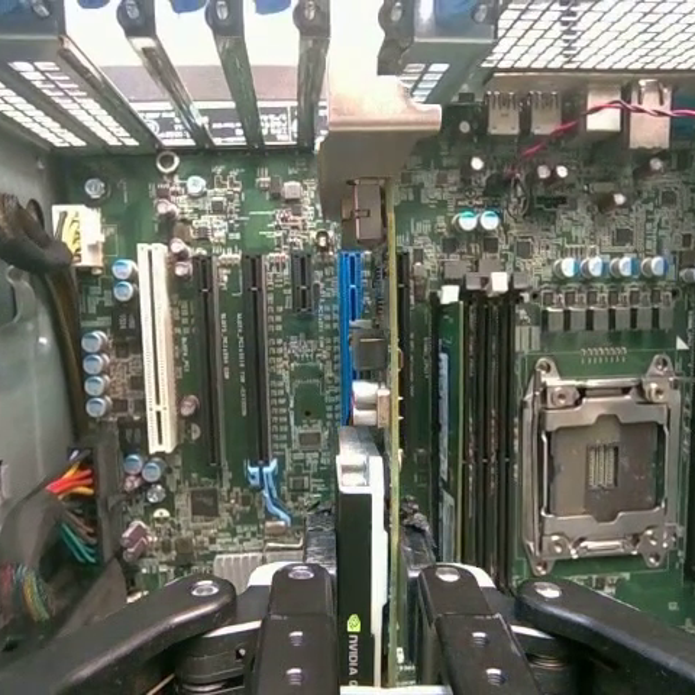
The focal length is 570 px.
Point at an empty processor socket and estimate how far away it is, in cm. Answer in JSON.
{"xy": [598, 464], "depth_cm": 26.3}
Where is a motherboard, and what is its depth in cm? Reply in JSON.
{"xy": [294, 407], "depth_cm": 25.1}
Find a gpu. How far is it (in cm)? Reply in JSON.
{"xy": [362, 558], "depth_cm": 12.5}
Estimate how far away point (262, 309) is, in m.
0.241
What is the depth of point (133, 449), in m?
0.246
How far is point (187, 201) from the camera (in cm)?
24.0
